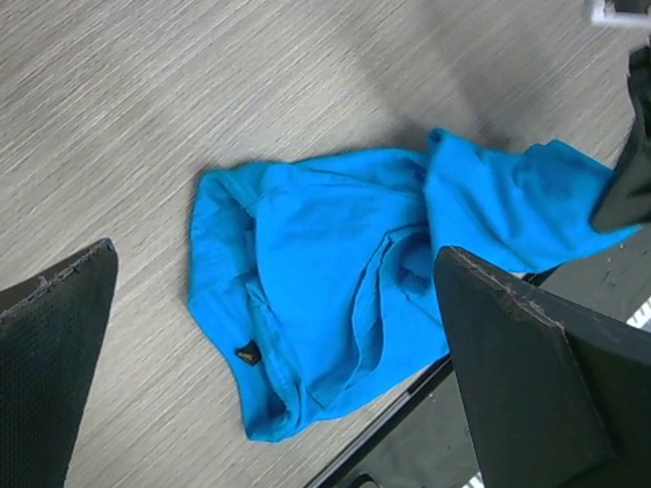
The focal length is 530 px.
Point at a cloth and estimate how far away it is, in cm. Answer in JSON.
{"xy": [312, 252], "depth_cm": 39.2}
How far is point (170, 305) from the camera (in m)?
0.378
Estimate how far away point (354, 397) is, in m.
0.422
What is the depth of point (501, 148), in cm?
44.6
